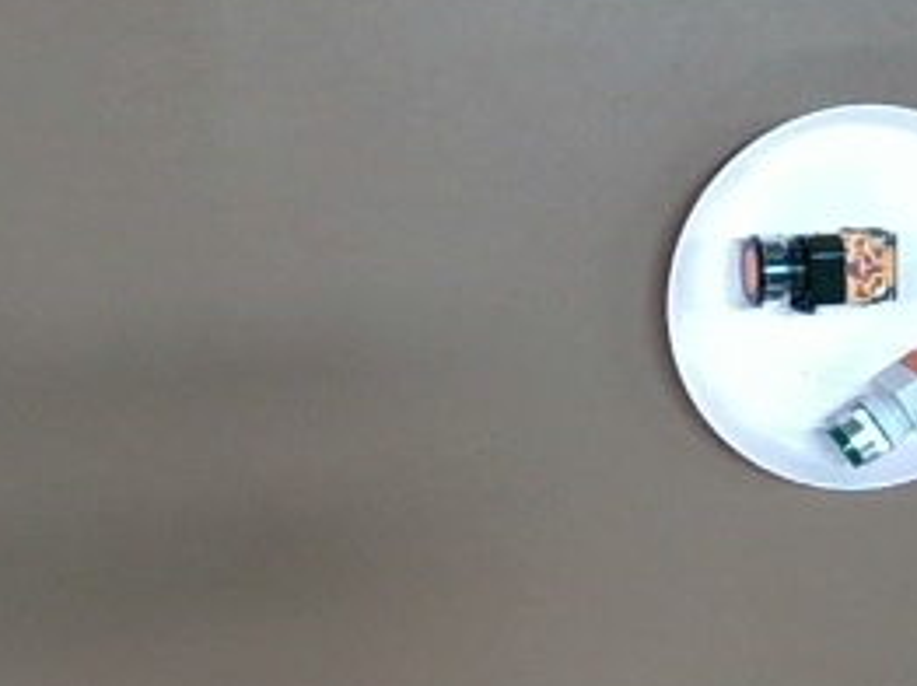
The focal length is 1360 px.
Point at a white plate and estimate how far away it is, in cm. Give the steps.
Location: (771, 376)
Opposite edges: (861, 106), (861, 488)
Size in the image = 488 - 106 = 382 px
Actual size ≈ 18.2 cm
Distance from the camera = focal length × actual size / size in the image = 1360 × 18.2 / 382 = 64.8 cm
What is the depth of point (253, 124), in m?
0.648
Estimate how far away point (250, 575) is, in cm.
68.3
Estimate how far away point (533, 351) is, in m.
0.665
